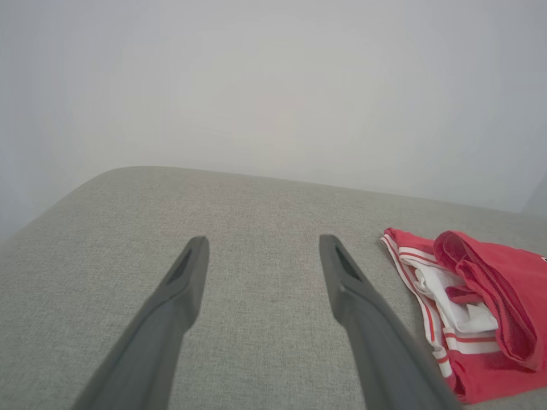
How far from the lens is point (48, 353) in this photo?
0.643ft

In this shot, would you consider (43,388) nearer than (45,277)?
Yes

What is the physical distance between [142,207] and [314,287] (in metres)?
0.24

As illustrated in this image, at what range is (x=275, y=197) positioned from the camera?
15.14 inches

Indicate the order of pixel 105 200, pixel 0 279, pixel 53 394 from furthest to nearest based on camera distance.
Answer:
pixel 105 200
pixel 0 279
pixel 53 394

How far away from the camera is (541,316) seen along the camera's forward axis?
21.4 centimetres

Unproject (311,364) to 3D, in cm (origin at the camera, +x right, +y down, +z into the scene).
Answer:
(2.9, 12.1, 21.3)

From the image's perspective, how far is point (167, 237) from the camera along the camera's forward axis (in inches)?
12.16

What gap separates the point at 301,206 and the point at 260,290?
5.69 inches

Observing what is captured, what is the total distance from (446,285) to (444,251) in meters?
0.04

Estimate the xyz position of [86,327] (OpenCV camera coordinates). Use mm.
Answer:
(-148, 98, 216)

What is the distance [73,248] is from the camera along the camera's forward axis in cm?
28.5

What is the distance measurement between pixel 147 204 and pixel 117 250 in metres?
0.09

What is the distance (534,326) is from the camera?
20.5 centimetres

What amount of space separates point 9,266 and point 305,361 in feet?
0.95

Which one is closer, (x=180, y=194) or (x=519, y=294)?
(x=519, y=294)

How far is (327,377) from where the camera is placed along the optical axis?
0.681 ft

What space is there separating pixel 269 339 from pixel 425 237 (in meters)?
0.22

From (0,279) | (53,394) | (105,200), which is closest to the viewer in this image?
(53,394)

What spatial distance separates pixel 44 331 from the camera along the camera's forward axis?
209 mm

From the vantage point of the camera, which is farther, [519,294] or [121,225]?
[121,225]

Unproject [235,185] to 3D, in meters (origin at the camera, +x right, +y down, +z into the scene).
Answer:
(-0.056, -0.028, 0.410)

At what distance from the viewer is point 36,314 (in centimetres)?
21.9
